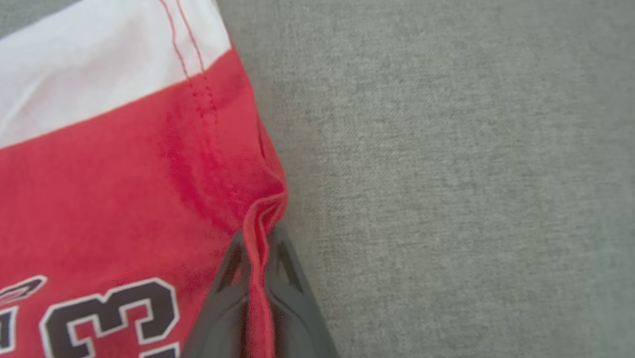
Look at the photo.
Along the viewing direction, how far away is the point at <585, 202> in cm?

11.5 cm.

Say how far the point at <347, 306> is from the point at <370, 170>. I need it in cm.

4.1 cm.

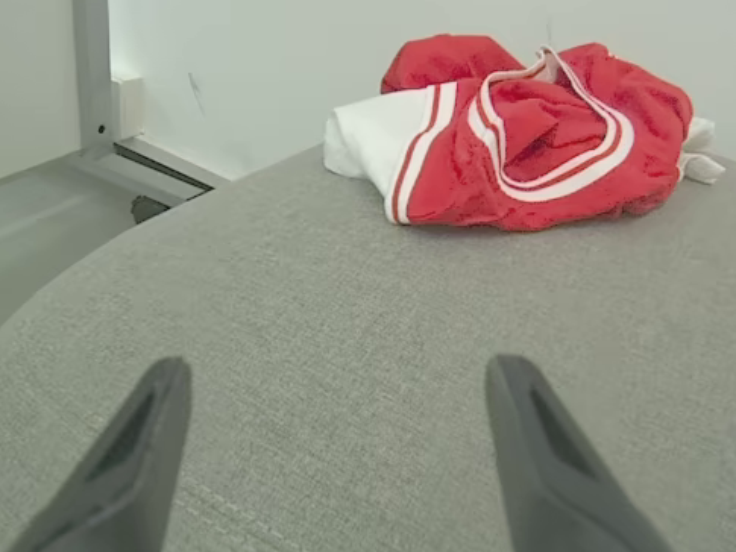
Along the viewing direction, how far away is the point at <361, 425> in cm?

27.0 cm.

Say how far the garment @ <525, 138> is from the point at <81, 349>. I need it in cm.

24.4 cm.

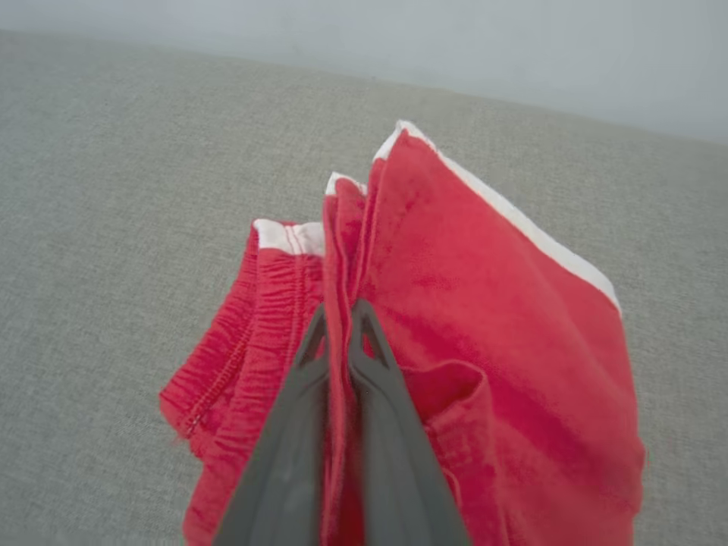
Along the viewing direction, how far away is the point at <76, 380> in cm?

16.2 cm.

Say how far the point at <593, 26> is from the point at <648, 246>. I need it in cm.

26.7 cm.

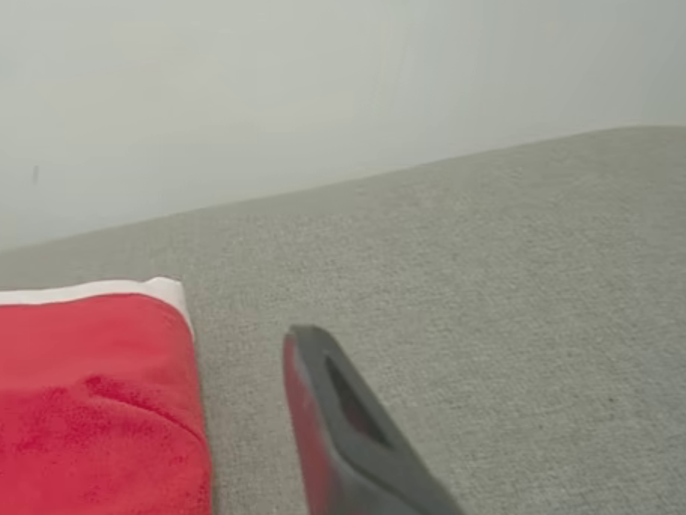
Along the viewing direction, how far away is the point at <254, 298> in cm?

36.5 cm.

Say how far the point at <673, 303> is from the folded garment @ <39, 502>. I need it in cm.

27.3 cm.

